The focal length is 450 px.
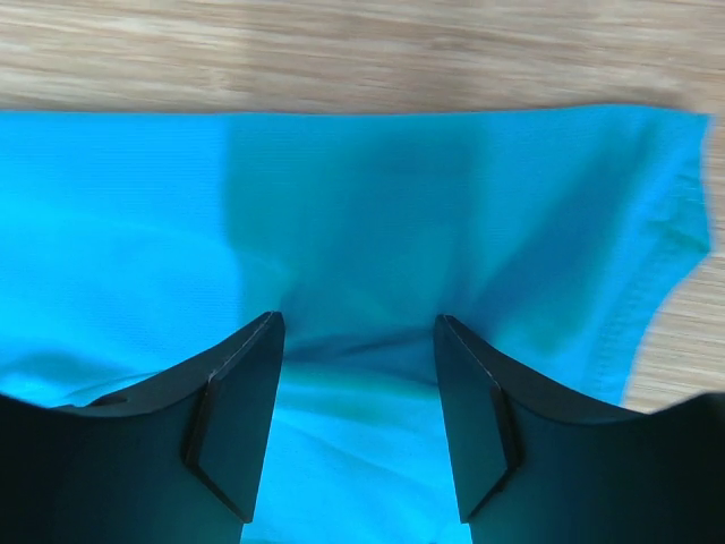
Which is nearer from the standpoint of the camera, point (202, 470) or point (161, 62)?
point (202, 470)

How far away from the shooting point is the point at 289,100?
5.23 inches

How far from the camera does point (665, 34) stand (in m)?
0.12

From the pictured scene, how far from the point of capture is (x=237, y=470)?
9.7 cm

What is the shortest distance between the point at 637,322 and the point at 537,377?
0.07 meters

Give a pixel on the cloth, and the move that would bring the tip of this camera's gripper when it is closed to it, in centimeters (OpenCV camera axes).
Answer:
[363,180], offset (0.2, -4.6, -1.3)

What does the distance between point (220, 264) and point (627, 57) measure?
136mm

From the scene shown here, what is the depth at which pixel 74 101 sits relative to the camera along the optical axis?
14.1cm

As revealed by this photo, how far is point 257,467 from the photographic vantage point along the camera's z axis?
0.12 m

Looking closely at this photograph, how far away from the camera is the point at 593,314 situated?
141 mm

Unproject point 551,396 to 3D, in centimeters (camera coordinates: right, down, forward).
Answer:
(3.3, 2.2, 7.8)

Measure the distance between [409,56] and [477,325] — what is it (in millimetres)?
86

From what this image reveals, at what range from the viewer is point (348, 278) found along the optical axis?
0.481 ft

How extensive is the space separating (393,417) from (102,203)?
0.12 metres

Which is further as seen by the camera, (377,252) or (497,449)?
(377,252)

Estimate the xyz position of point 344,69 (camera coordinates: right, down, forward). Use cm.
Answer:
(-0.6, -5.8, 12.8)

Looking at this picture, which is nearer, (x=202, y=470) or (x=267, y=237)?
(x=202, y=470)

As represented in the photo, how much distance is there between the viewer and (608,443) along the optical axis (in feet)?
0.15
